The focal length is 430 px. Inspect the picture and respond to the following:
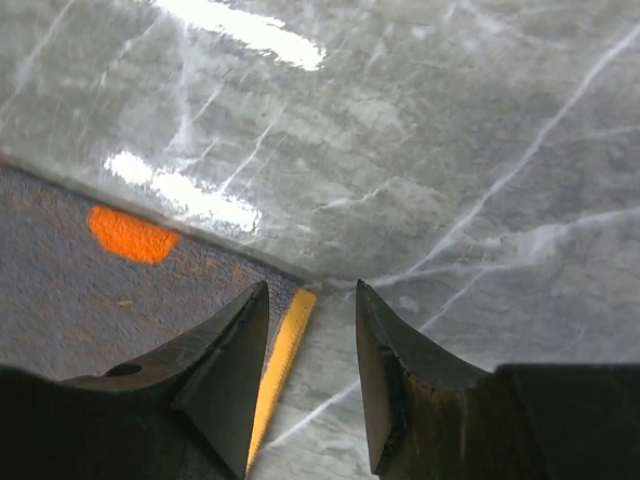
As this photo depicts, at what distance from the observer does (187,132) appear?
0.163 metres

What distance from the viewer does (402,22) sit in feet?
0.461

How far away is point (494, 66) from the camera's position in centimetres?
14.1

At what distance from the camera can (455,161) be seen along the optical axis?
0.499 feet

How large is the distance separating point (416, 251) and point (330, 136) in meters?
0.055

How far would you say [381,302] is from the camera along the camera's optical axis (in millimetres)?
121

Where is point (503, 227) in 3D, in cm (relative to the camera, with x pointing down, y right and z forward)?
(-0.5, 6.8, 15.7)

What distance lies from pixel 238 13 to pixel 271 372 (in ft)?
0.452

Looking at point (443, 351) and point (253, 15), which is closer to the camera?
point (443, 351)

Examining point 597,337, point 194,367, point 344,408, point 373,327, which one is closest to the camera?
point 194,367

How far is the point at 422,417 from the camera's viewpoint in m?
0.047

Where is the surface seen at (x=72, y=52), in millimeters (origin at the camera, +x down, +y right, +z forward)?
(-70, -93, 159)

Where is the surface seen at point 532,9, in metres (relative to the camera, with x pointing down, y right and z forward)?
(-0.074, 0.068, 0.134)

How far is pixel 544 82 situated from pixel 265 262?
0.395 feet

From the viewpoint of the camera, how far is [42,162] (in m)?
0.175

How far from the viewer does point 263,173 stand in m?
0.164

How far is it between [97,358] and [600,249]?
215 millimetres

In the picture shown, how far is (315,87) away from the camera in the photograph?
0.151 meters

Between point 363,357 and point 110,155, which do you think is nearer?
point 363,357

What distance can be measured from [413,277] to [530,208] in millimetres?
50

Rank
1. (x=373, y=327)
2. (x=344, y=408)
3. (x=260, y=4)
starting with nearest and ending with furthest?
(x=373, y=327) < (x=260, y=4) < (x=344, y=408)

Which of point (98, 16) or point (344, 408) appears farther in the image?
point (344, 408)

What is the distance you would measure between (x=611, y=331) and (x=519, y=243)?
5.3 cm
